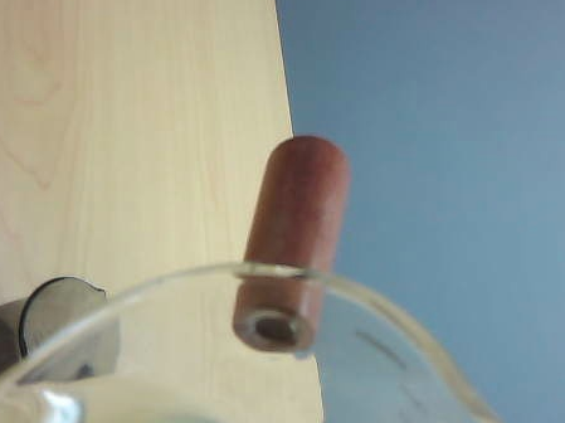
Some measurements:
**Question:** Which is at less depth: the point at column 340, row 32 or the point at column 462, row 236?
**Answer:** The point at column 462, row 236

**Question:** Let me know the depth of the point at column 271, row 52.
**Answer:** 77 centimetres

**Question:** closer to camera: the point at column 274, row 247 or the point at column 434, row 236?
**Answer:** The point at column 274, row 247

**Question:** Estimate the distance between the camera and the point at column 310, row 127.
**Answer:** 204 centimetres

**Question:** Give me the range from the camera to the point at column 434, row 316.
**Answer:** 157 centimetres

